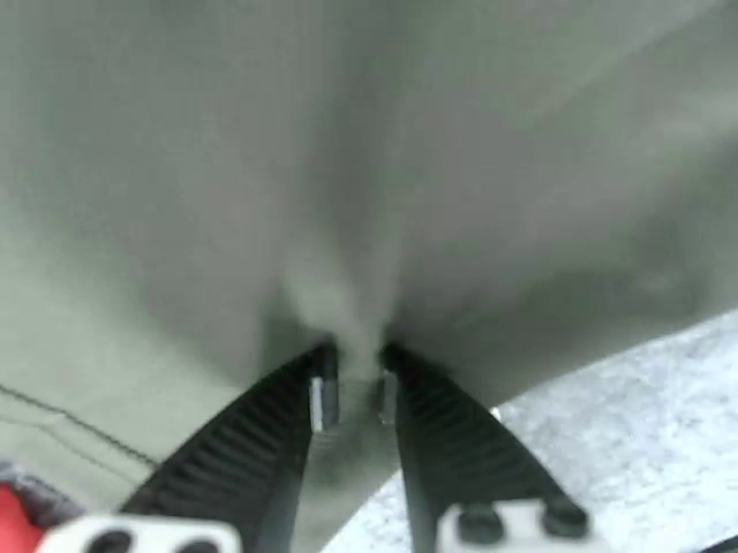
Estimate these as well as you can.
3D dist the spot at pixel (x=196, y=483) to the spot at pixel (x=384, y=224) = 7 centimetres.
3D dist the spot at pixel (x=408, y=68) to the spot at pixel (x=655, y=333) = 10 centimetres.
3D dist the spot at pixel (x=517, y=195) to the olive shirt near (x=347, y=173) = 4 centimetres.
